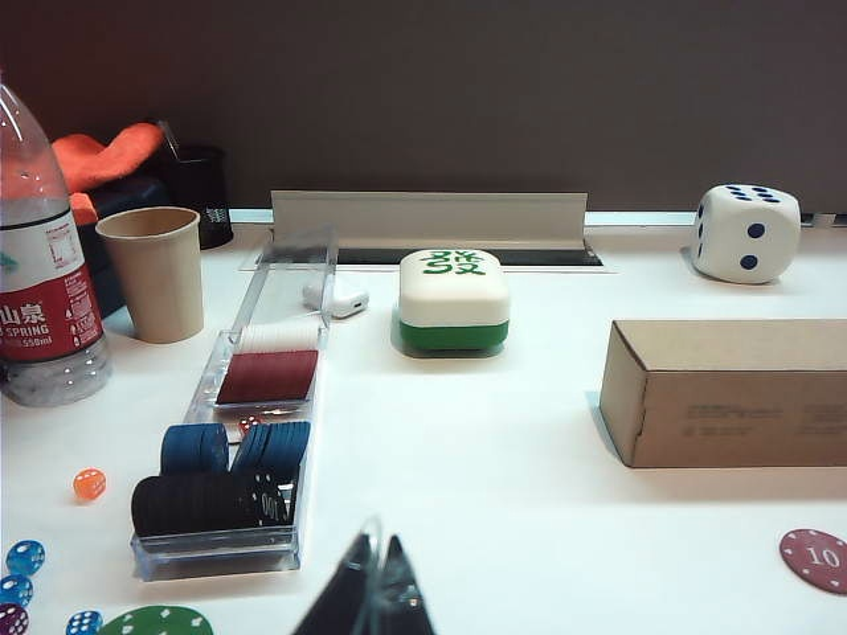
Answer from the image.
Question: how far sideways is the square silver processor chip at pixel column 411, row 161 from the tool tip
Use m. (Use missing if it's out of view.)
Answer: missing

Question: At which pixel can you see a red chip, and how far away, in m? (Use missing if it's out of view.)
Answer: column 815, row 560, 0.298 m

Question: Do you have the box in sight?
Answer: yes

